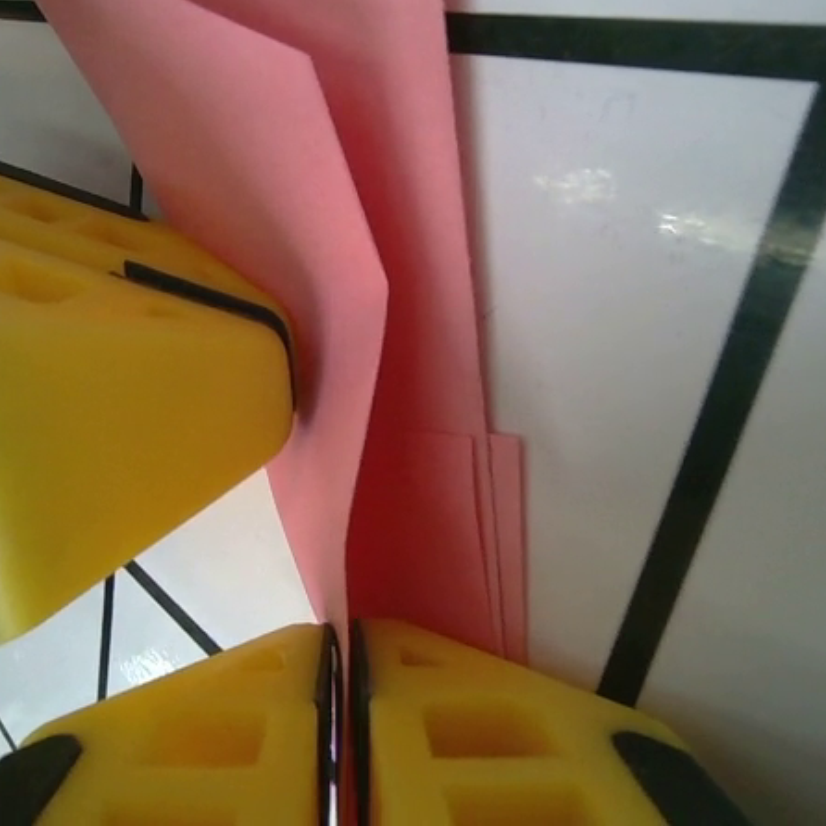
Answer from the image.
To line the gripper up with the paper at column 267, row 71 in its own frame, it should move 0.01 m left and 0.07 m up.
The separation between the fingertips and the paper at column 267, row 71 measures 0.07 m.
